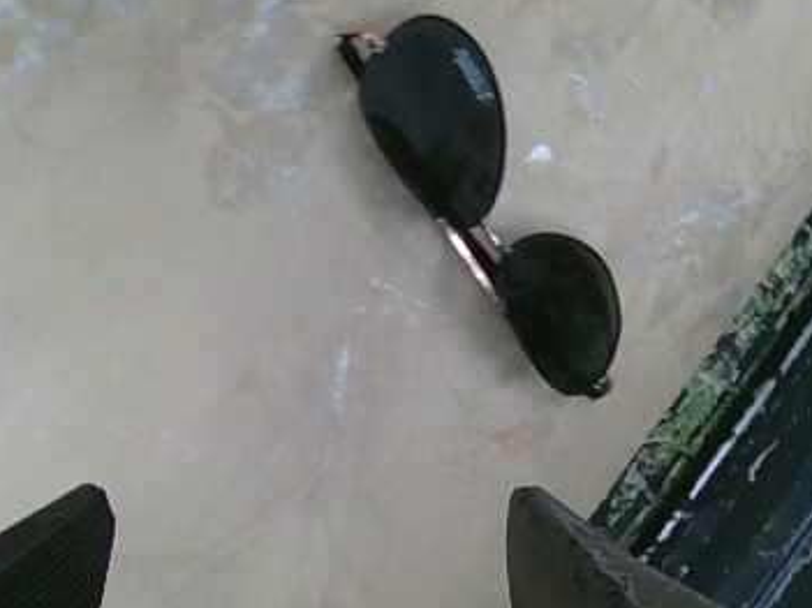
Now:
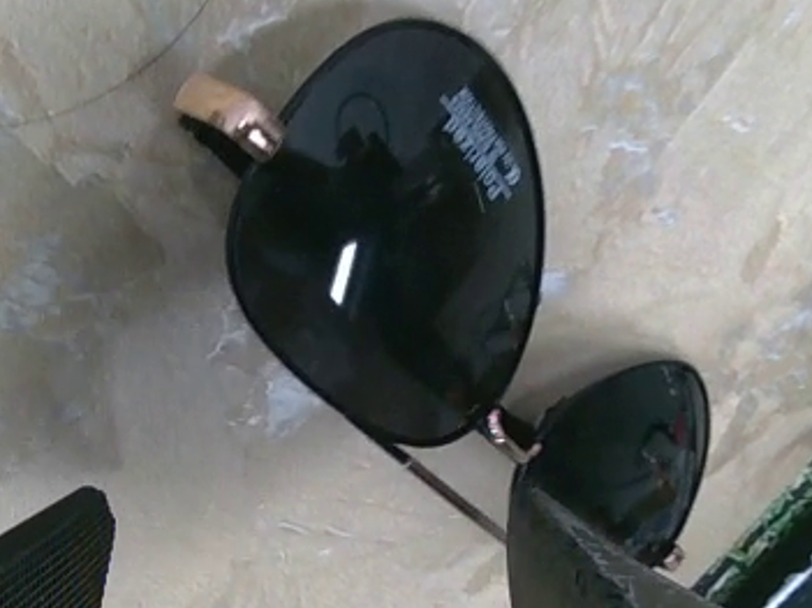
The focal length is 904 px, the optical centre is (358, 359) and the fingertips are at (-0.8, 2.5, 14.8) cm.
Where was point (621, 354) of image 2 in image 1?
[583, 211]
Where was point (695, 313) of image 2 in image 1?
[626, 194]
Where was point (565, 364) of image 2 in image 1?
[547, 208]
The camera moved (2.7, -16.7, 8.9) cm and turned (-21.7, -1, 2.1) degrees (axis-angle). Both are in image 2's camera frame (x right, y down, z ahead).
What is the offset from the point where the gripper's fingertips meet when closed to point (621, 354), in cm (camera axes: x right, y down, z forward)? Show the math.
Match in image 1: (583, 211)
Lens distortion: small
With the camera's turn undone = (583, 211) rotated by (21.7, 1, -2.1) degrees = (623, -197)
Parallax in y = -197 - 354 = -551 px
Pixels from centre = -197 - 359 = -556 px
Depth = (focal length * move down - pixels from centre * move ahead) / parallax = (904 * (-16.7) - (-556) * 8.9) / (-551) = (-15096.8 - (-4948.4)) / (-551) = -10148.4 / (-551) = 18.4 cm
Right of the camera = (x - centre x) * depth / focal length = (621 - 358) * 18.4 / 904 = 5.4 cm
Down from the camera = (y - centre y) * depth / focal length = (354 - 359) * 18.4 / 904 = -0.1 cm
Offset = (right, down, depth) - fingertips = (5.4, -0.1, 18.4) - (-0.8, 2.5, 14.8) = (6.2, -2.6, 3.6) cm
Between the fingers? no
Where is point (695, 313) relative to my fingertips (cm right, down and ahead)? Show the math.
Match in image 1: (626, 194)
Lens distortion: small
With the camera's turn undone = (626, 194) rotated by (21.7, 1, -2.1) degrees = (675, -222)
Parallax in y = -222 - 313 = -535 px
Pixels from centre = -222 - 359 = -581 px
Depth = (focal length * move down - pixels from centre * move ahead) / parallax = (904 * (-16.7) - (-581) * 8.9) / (-535) = (-15096.8 - (-5170.9)) / (-535) = -9925.9 / (-535) = 18.6 cm
Right of the camera = (x - centre x) * depth / focal length = (695 - 358) * 18.6 / 904 = 6.9 cm
Down from the camera = (y - centre y) * depth / focal length = (313 - 359) * 18.6 / 904 = -0.9 cm
Offset = (right, down, depth) - fingertips = (6.9, -0.9, 18.6) - (-0.8, 2.5, 14.8) = (7.7, -3.4, 3.8) cm
Between the fingers? no
